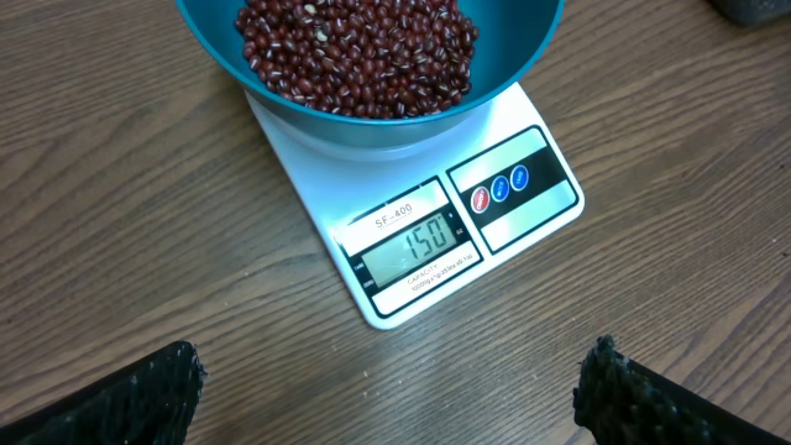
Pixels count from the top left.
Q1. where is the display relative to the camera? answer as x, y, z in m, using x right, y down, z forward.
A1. (0.006, 0.015, 0.223)

